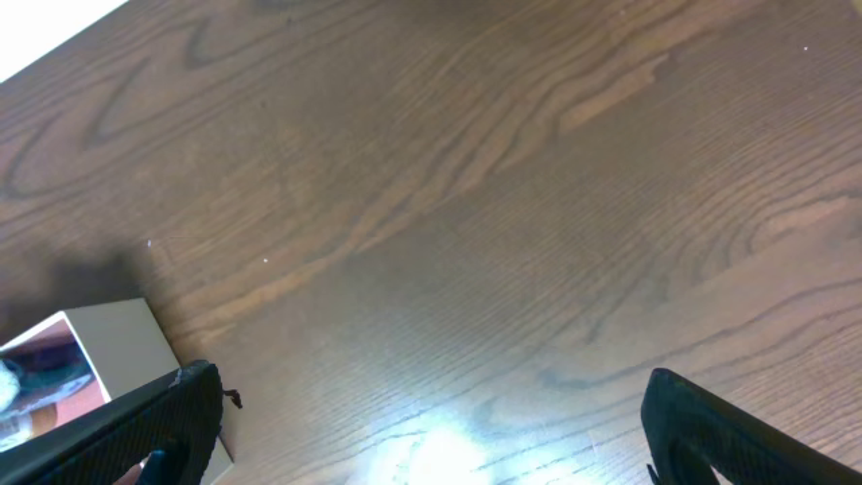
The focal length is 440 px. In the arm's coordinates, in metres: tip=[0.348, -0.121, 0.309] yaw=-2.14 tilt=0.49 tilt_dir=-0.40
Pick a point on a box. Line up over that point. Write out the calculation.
Box: pixel (115, 330)
Spot straight below the gripper: (459, 296)
Gap right in the image: about -0.302 m
Gap up in the image: about -0.031 m
Image right, in the arm's axes = (cos(yaw), sin(yaw)) = (cos(-2.14), sin(-2.14)) = (-0.539, -0.842)
Image up, in the arm's axes = (-sin(yaw), cos(yaw)) = (0.842, -0.539)
Move = gap right * image right + gap up * image up = -0.302 * (-0.539, -0.842) + (-0.031) * (0.842, -0.539) = (0.137, 0.271) m
New position = tip + move = (0.348, -0.121) + (0.137, 0.271) = (0.485, 0.150) m
Length of the move = sqrt(0.137^2 + 0.271^2) = 0.304 m
Lined up to begin with (within 0.02 m)? 0.304 >= 0.02, so no
